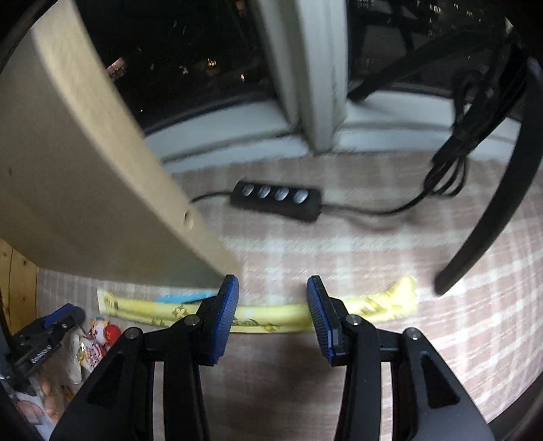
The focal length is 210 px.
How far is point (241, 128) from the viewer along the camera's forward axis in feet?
0.608

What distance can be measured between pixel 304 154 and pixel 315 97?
52mm

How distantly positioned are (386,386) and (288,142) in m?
0.213

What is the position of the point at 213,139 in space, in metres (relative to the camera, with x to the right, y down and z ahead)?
(-0.058, -0.085, 0.190)

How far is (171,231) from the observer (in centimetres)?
8.2

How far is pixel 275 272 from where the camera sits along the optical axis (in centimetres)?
14.2

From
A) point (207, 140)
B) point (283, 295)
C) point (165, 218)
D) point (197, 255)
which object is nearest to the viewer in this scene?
point (165, 218)

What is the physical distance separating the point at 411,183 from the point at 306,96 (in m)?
0.109

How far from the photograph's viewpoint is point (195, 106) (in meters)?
0.220

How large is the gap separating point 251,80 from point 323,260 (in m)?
0.222

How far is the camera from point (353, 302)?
117mm

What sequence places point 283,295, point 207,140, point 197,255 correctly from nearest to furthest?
point 197,255
point 283,295
point 207,140

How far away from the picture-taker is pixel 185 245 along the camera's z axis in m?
0.092

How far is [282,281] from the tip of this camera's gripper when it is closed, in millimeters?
12

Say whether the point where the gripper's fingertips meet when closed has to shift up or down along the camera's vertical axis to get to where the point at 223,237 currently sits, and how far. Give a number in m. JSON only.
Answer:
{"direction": "up", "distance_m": 0.027}

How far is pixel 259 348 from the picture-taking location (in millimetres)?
126

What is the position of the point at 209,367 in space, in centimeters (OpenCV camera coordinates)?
(-4.8, 10.9, 12.8)

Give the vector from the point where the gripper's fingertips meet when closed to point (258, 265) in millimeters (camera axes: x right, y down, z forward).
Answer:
(-11, -8, 18)

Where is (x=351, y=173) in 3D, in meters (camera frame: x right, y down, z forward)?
(0.063, -0.041, 0.156)

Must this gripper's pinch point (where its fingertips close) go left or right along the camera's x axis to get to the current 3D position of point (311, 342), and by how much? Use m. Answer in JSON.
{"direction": "right", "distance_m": 0.025}

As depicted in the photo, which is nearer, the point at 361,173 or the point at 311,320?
the point at 311,320

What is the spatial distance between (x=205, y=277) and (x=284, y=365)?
81 millimetres

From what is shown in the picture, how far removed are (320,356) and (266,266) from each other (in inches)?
2.93

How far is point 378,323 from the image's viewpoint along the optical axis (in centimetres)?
11.2

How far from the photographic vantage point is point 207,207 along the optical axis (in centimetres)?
17.4

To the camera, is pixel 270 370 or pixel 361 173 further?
pixel 361 173

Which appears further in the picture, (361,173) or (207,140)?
(207,140)
